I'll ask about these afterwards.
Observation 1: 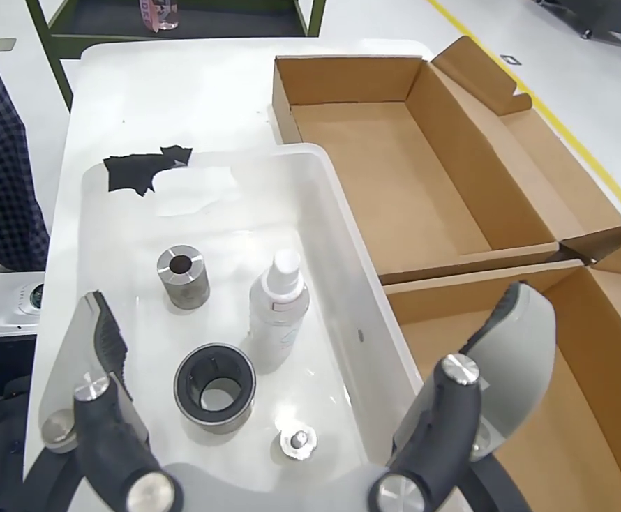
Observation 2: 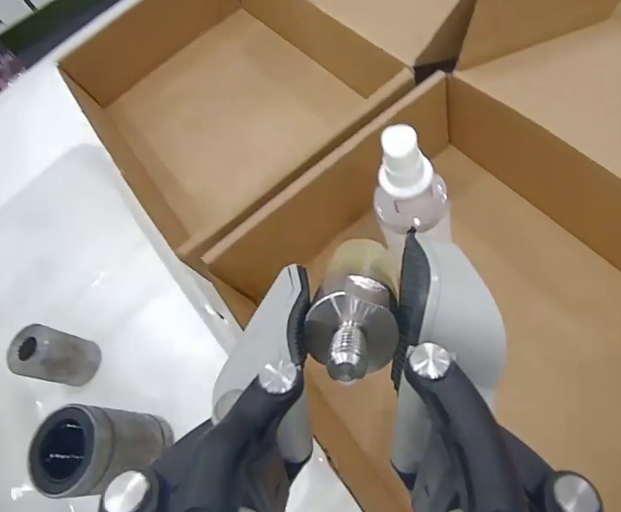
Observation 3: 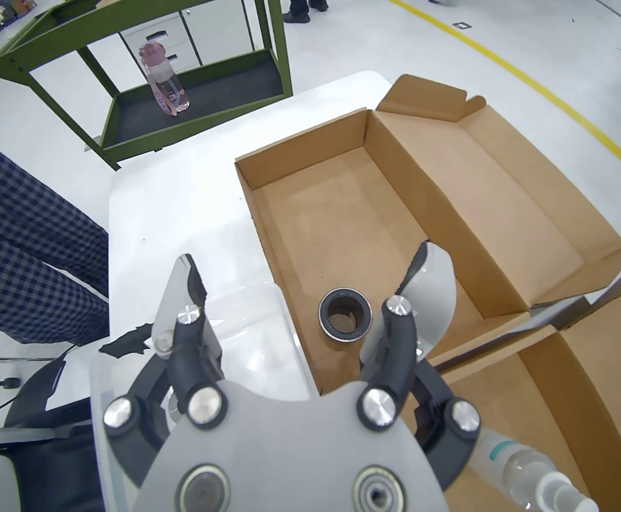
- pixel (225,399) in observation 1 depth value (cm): 26.1
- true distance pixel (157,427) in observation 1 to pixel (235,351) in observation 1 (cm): 10.2
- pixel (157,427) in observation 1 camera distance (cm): 24.1
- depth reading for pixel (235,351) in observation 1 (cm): 21.5
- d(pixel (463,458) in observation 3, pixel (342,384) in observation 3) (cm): 21.1
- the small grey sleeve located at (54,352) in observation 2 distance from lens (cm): 31.7
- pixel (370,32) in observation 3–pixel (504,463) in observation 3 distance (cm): 238.6
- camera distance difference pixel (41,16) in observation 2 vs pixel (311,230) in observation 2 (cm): 75.4
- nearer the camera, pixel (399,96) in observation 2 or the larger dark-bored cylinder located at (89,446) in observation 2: larger dark-bored cylinder located at (89,446) in observation 2
